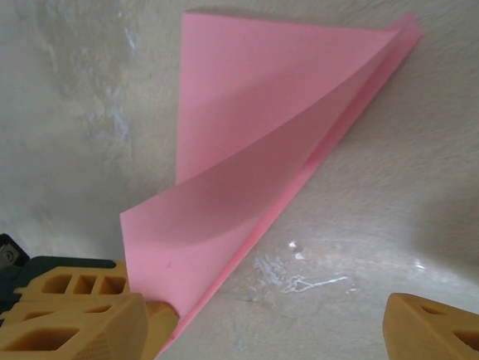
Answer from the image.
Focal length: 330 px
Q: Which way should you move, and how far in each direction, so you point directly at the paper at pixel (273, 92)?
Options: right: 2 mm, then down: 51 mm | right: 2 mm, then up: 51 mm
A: right: 2 mm, then up: 51 mm
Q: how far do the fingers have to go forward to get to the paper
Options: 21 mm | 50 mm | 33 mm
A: 50 mm
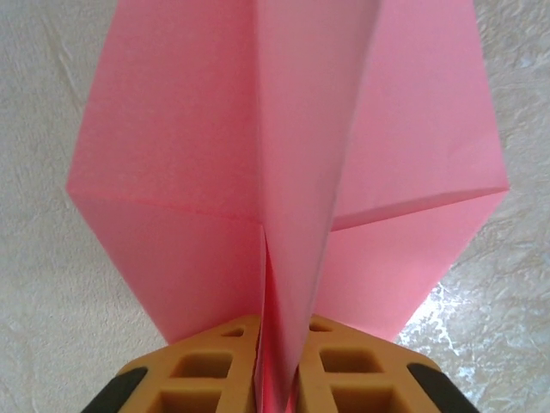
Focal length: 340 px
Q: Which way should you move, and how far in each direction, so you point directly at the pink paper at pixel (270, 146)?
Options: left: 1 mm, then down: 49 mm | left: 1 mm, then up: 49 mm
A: left: 1 mm, then up: 49 mm
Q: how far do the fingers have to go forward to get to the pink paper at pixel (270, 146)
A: 8 mm
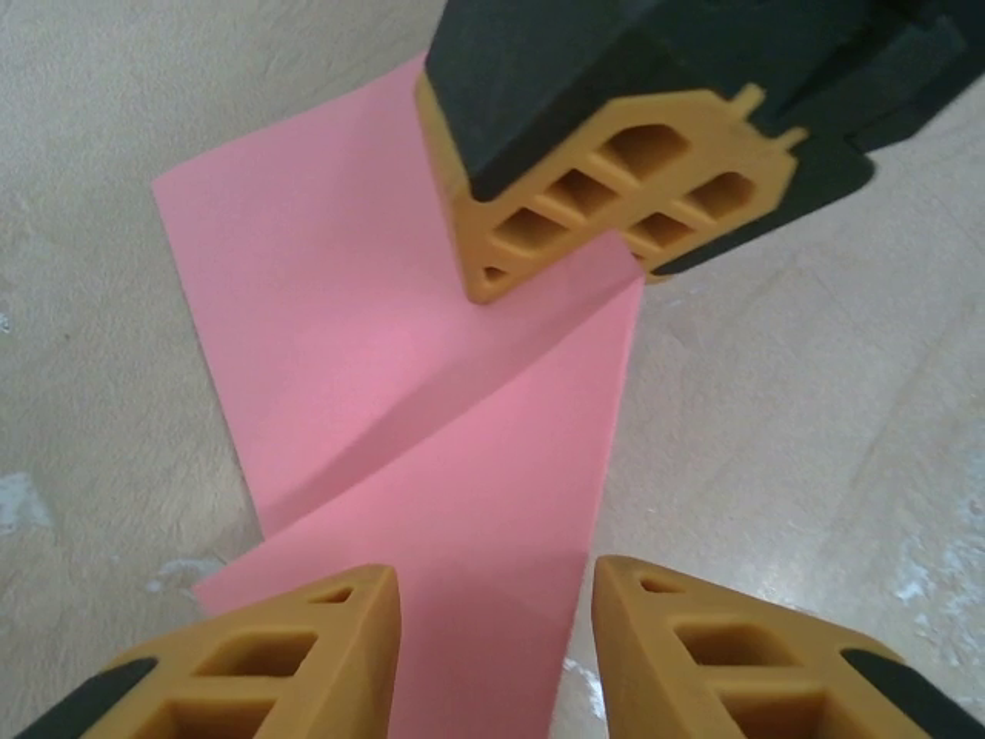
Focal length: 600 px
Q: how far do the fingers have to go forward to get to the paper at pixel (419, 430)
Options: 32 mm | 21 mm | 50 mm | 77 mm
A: 50 mm
